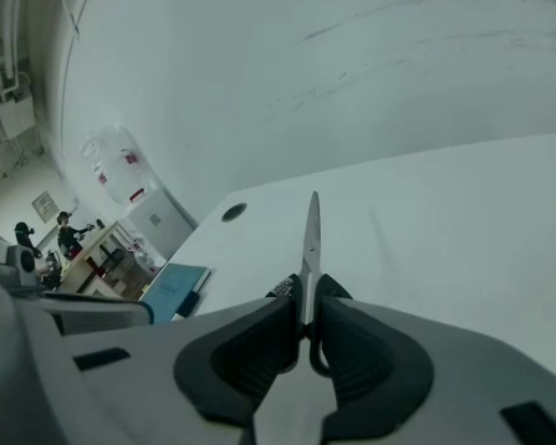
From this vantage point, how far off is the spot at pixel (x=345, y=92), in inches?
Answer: 16.3 inches.
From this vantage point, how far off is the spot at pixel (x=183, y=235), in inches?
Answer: 48.3 inches.
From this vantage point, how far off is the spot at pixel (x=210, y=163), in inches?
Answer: 31.8 inches.
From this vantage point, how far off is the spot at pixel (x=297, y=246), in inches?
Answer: 10.0 inches.
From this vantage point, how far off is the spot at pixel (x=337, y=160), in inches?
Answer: 21.9 inches.
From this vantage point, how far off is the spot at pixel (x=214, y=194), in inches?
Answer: 37.0 inches.
